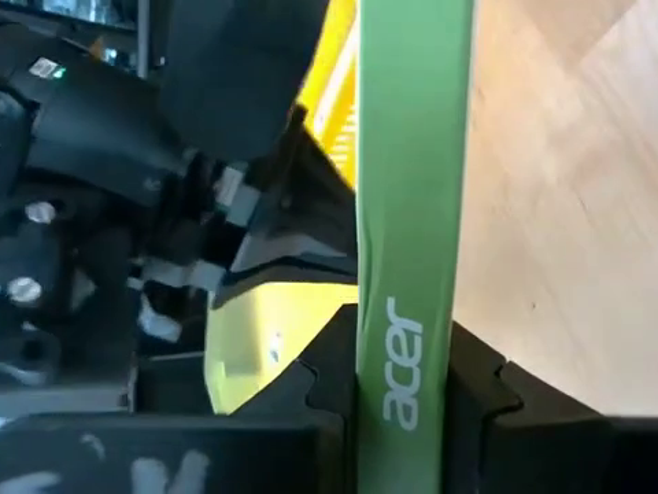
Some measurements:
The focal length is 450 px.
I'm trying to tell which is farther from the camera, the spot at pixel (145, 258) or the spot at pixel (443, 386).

the spot at pixel (145, 258)

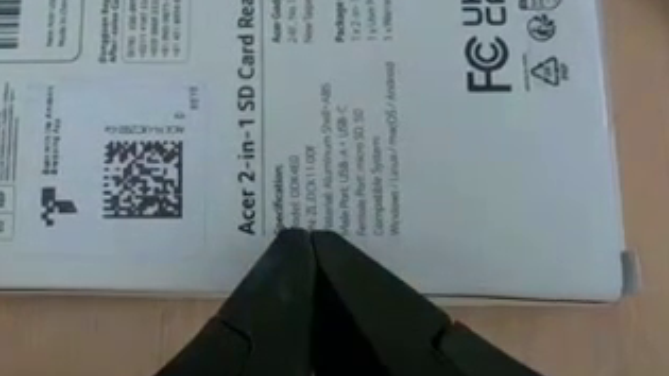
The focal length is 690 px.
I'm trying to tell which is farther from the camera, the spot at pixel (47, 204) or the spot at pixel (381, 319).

the spot at pixel (47, 204)

